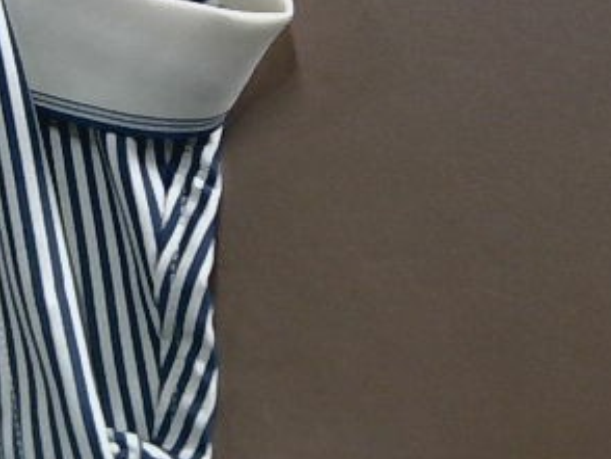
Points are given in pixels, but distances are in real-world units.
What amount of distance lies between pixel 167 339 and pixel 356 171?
0.234 feet

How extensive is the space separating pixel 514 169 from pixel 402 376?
0.06 m

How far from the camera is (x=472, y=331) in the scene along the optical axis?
26.2 cm

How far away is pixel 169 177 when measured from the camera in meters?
0.27

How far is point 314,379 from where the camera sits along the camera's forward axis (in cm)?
26.8

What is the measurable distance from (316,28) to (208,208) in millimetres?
59

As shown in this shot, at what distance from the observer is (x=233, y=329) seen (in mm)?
272

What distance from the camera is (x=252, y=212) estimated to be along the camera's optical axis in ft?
0.89

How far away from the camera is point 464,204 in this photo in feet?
0.86

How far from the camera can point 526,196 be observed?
25.9 cm

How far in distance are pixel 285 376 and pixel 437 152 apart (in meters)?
0.07

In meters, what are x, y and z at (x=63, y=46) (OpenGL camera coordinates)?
(-0.068, 0.052, -0.264)

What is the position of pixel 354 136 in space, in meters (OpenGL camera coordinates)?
(0.013, 0.026, -0.265)

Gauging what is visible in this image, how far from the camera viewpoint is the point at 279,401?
27.0cm

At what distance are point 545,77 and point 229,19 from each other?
8.3 cm

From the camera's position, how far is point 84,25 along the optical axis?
260mm

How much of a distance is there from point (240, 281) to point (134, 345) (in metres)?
0.04

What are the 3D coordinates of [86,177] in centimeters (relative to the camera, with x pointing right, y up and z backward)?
(-6.4, 1.5, -27.5)
